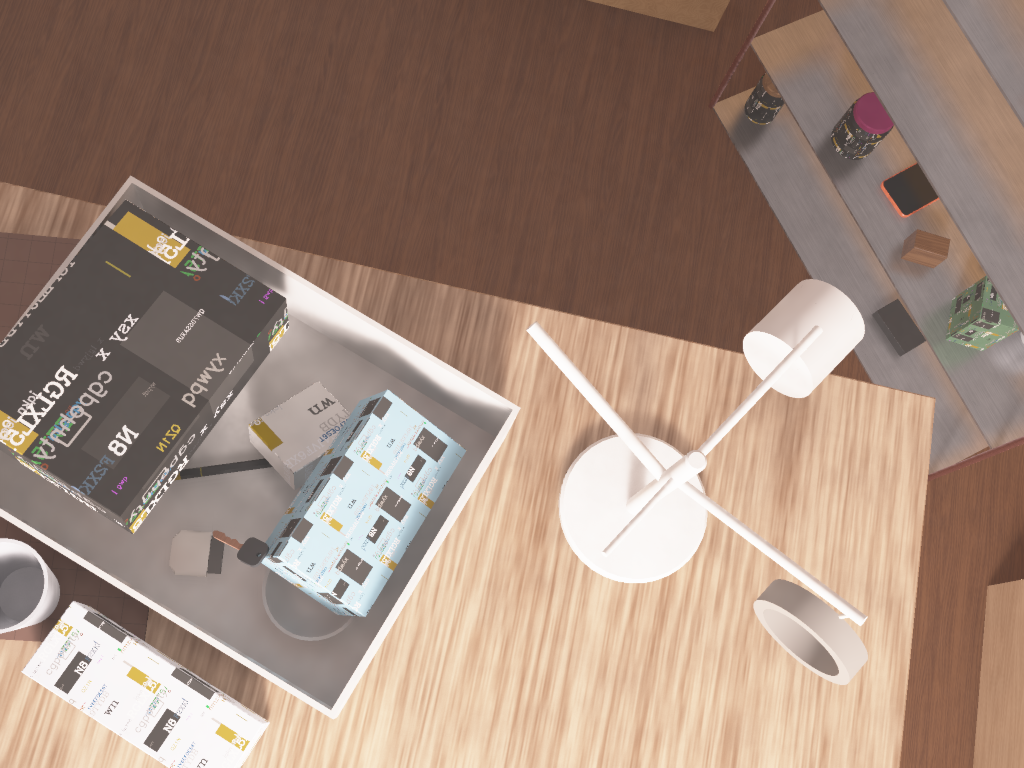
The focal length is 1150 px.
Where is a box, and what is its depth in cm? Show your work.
Position in the image: (143, 693)
Edges: (48, 634), (244, 761)
Size in pixels = √((244 − 48)² + (761 − 634)²) = 234 px
Physical size ≈ 19.4 cm
Distance from the camera = focal length × physical size / size in pixels = 1150 × 19.4 / 234 = 95.3 cm
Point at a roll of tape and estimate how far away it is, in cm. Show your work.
Position in the image: (817, 625)
Edges: (765, 591), (856, 671)
Size in pixels = √((856 − 765)² + (671 − 591)²) = 121 px
Physical size ≈ 9.3 cm
Distance from the camera = focal length × physical size / size in pixels = 1150 × 9.3 / 121 = 88.4 cm
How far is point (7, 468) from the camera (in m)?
1.05
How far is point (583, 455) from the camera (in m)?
1.11
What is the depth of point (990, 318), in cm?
184.0
